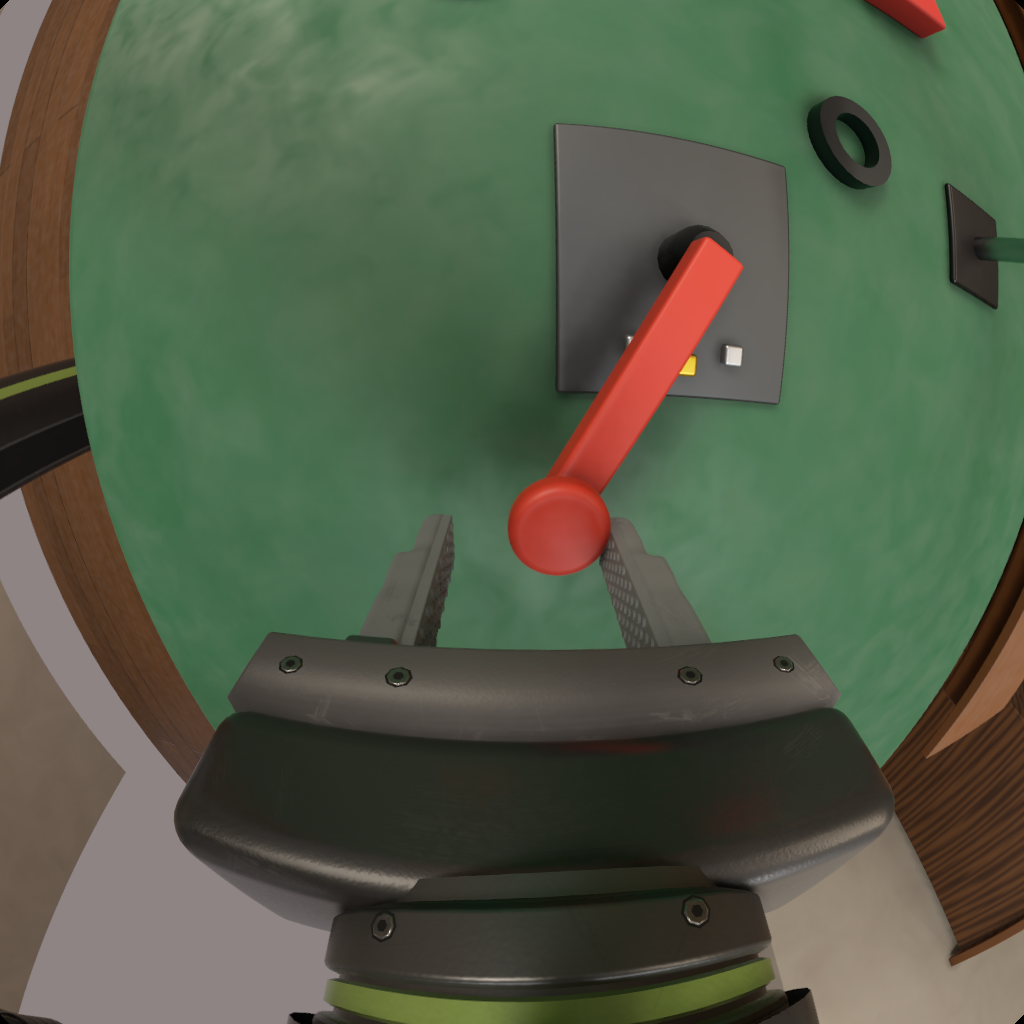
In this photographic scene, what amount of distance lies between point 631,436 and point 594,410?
16 mm

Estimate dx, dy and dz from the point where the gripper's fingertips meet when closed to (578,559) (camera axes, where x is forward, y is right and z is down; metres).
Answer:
(-0.014, 0.017, 0.006)

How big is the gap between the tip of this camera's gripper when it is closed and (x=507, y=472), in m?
0.04

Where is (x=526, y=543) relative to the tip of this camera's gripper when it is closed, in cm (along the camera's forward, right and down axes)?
(-1.7, -0.1, 0.0)

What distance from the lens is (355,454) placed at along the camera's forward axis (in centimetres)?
18.8

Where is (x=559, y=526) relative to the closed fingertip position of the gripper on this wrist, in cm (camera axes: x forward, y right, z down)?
(-2.0, 1.0, -0.6)

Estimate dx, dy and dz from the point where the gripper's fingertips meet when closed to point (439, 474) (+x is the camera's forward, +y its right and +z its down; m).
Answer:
(0.029, -0.039, -0.027)

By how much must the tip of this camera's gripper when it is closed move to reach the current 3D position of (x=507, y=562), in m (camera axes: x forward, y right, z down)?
(0.048, -0.008, 0.014)

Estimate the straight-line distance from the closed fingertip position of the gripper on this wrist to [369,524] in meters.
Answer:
0.09

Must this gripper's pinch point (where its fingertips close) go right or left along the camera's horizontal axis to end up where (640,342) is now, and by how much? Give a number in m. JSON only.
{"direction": "right", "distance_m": 0.036}

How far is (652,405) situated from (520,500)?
0.06 metres

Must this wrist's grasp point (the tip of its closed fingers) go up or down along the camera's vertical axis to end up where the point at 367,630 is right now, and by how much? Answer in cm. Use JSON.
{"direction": "down", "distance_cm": 1.8}

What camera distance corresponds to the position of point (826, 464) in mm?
191

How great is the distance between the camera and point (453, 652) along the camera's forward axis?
0.07 m

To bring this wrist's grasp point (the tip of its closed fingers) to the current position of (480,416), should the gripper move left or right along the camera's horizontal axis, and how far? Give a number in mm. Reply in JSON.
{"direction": "left", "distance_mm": 20}

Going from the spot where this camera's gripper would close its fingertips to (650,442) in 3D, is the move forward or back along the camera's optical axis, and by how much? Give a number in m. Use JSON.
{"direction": "forward", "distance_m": 0.023}

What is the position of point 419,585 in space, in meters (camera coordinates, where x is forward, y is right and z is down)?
(0.116, -0.025, 0.020)

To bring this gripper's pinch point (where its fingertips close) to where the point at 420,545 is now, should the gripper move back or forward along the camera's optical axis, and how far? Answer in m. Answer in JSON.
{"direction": "back", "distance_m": 0.027}

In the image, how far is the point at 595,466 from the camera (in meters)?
0.15

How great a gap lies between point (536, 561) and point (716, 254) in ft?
0.41
